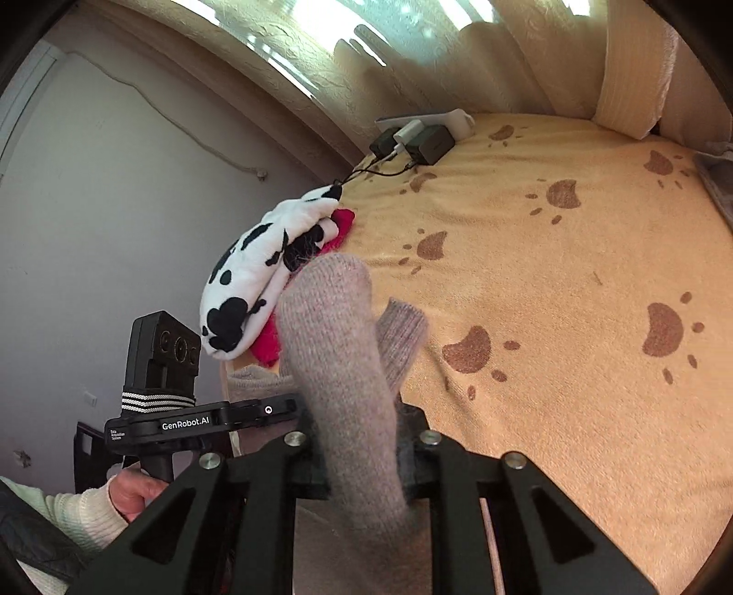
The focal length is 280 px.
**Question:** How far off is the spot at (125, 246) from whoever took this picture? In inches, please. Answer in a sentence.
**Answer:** Measured from the camera, the spot at (125, 246) is 30.9 inches away.

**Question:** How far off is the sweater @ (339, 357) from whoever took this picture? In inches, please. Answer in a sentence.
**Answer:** Measured from the camera, the sweater @ (339, 357) is 3.0 inches away.

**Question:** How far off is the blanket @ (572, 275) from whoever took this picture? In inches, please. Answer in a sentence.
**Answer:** Measured from the camera, the blanket @ (572, 275) is 6.8 inches away.

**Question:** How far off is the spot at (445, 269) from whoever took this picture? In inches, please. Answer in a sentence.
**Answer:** Measured from the camera, the spot at (445, 269) is 10.5 inches away.

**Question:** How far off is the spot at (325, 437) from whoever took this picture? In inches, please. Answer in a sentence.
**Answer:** Measured from the camera, the spot at (325, 437) is 2.9 inches away.

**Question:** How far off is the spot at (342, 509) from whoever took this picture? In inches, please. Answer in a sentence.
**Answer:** Measured from the camera, the spot at (342, 509) is 2.7 inches away.

